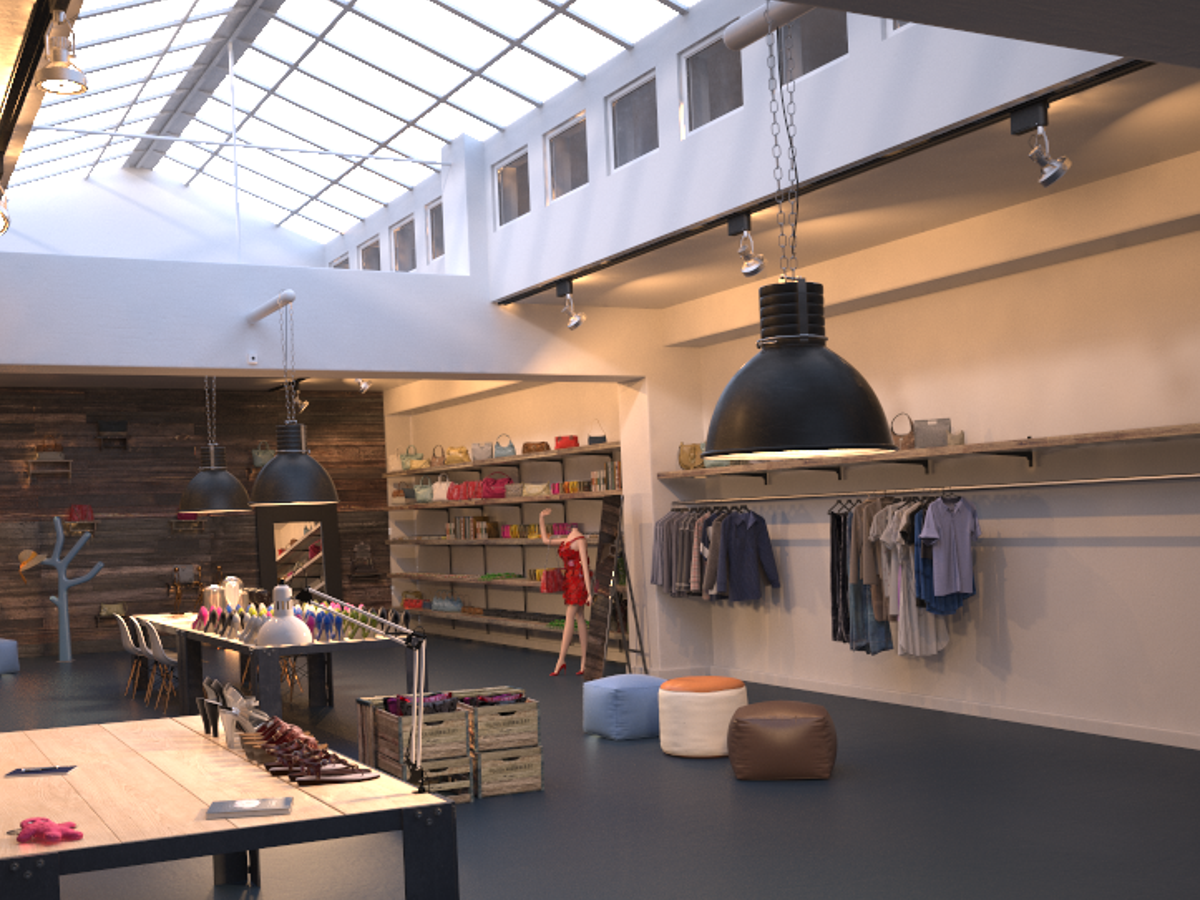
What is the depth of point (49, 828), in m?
3.777
